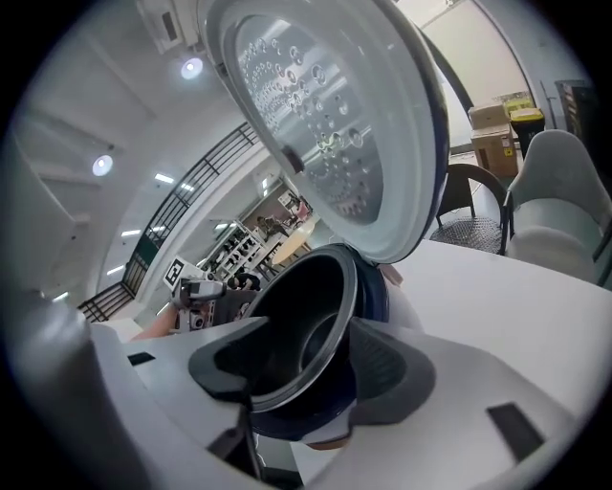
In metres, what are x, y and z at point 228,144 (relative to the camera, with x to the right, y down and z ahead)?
(-2.947, -3.890, 4.334)

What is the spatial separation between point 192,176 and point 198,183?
361mm

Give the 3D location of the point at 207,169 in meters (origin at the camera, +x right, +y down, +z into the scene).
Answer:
(-3.686, -2.920, 4.399)

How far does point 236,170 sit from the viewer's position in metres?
4.423

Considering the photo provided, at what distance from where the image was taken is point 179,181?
422.2cm

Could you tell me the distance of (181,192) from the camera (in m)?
4.415

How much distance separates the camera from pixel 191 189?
14.739ft

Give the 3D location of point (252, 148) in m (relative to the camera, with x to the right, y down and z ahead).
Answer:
(-1.898, -3.486, 4.332)

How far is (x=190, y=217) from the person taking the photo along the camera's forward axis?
14.271 feet

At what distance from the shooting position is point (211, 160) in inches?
171.56

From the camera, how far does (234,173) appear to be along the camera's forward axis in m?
4.434

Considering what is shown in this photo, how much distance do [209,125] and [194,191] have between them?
271.7 centimetres

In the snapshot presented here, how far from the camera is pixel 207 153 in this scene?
4203 millimetres

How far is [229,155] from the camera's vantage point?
176.85 inches
